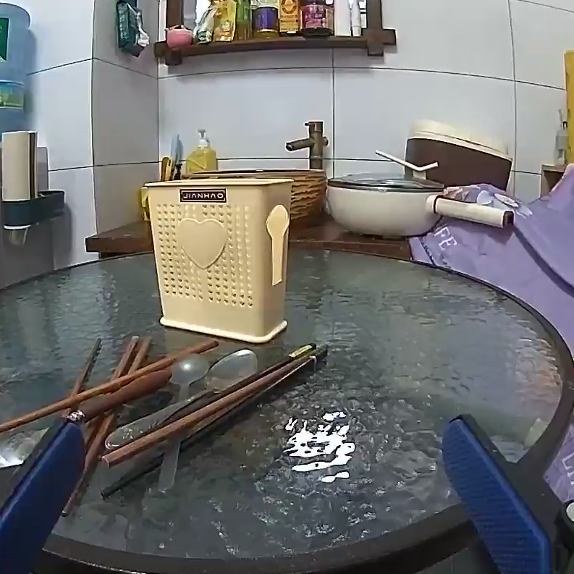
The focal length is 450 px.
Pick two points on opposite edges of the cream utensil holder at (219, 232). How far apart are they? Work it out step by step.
Actual size ≈ 13.9 cm
Edge pixels: (155, 258), (286, 260)
Apparent size = sqrt((286 - 155)^2 + (260 - 258)^2) = 131 px
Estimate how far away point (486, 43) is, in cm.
112.5
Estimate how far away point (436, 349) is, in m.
0.415
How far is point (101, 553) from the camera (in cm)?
18.0
